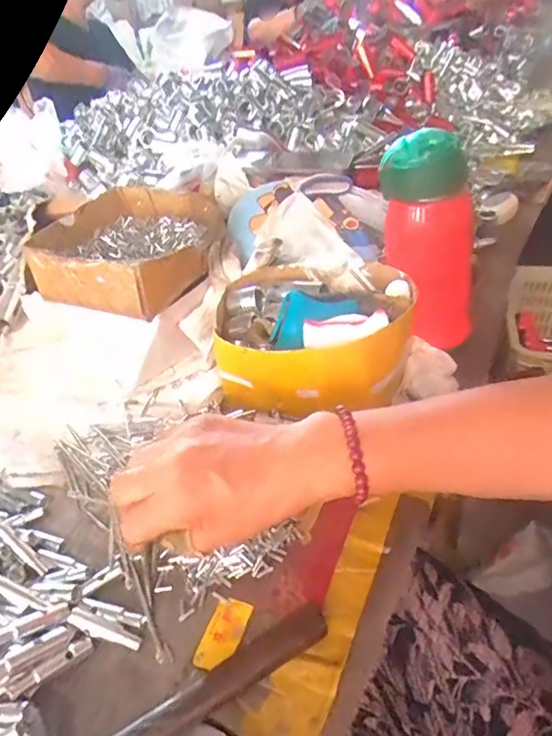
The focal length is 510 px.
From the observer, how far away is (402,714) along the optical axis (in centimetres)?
41.9

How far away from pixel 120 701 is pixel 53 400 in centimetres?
33.5

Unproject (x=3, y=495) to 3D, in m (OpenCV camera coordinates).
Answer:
(-0.241, 0.113, 0.447)

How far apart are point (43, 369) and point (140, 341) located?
12.2 cm

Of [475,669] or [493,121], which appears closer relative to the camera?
[475,669]

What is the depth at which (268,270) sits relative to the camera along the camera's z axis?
516mm

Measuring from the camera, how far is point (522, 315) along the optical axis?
4.073ft

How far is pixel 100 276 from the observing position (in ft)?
1.54

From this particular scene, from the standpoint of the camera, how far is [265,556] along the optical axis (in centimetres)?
36.0

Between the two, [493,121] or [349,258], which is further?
[493,121]

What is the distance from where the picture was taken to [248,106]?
0.88 metres

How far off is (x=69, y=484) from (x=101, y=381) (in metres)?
0.15

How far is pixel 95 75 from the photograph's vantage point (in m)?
1.49

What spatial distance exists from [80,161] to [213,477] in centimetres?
72.3

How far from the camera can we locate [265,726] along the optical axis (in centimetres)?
28.0

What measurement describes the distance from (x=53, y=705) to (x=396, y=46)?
4.605 ft

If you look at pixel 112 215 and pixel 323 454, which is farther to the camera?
pixel 112 215

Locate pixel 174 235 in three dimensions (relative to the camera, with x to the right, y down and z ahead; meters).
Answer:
(-0.118, -0.154, 0.589)

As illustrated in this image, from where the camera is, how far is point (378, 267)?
0.48m

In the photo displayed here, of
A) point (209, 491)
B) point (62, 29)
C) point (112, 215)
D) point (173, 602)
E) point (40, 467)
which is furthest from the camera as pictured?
point (62, 29)

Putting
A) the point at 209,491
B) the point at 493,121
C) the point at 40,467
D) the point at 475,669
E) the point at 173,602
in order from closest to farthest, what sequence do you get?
the point at 209,491
the point at 173,602
the point at 475,669
the point at 40,467
the point at 493,121

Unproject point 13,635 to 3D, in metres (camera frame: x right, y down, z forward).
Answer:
(-0.163, 0.167, 0.315)

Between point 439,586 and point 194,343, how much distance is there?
33.9 cm
